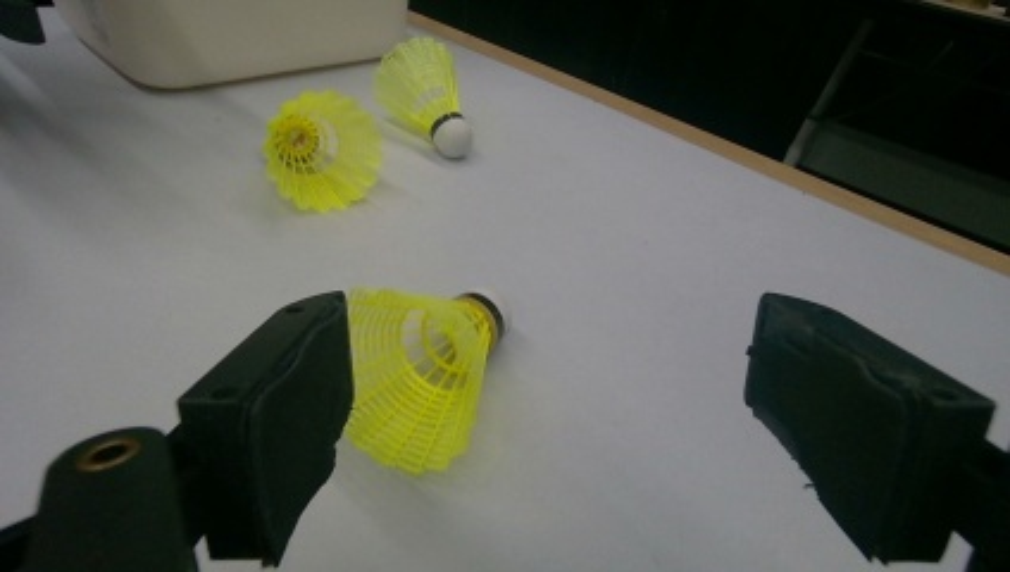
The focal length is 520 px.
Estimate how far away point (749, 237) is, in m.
0.339
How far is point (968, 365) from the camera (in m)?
0.272
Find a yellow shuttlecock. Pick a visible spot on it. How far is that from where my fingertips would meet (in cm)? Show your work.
Where the fingertips would meet: at (545, 316), depth ~ 11.2 cm
Yellow shuttlecock: at (320, 146), depth ~ 28.8 cm
Forward = object depth - fingertip depth = 28.8 - 11.2 = 17.6 cm
Right of the fingertips ~ -11.1 cm
Down from the fingertips ~ -8.4 cm
Distance = sqrt(forward**2 + right**2 + down**2) = sqrt(17.6**2 + (-11.1)**2 + (-8.4)**2) = 22.4 cm
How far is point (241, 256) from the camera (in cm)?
25.0
